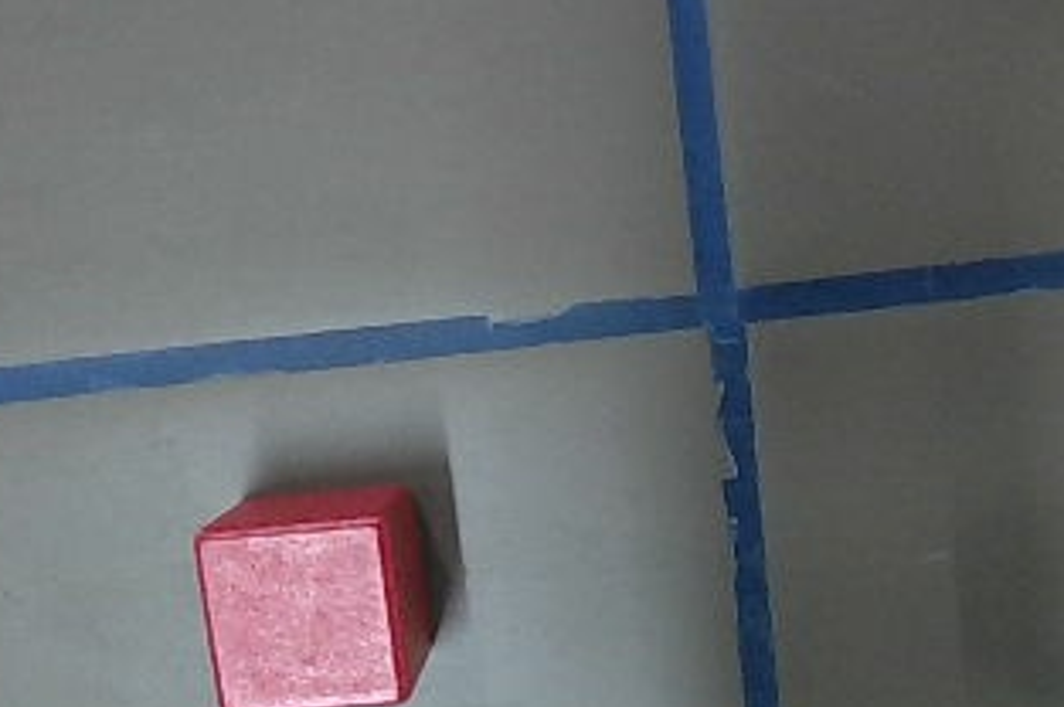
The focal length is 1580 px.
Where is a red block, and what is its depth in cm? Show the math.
Pixel: (317, 596)
Edge pixels: (204, 613), (431, 591)
Size in pixels = √((431 − 204)² + (613 − 591)²) = 228 px
Real size ≈ 6.2 cm
Distance from the camera = focal length × real size / size in pixels = 1580 × 6.2 / 228 = 43.0 cm
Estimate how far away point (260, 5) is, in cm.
41.3
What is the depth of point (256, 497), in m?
0.440
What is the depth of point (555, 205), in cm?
42.0
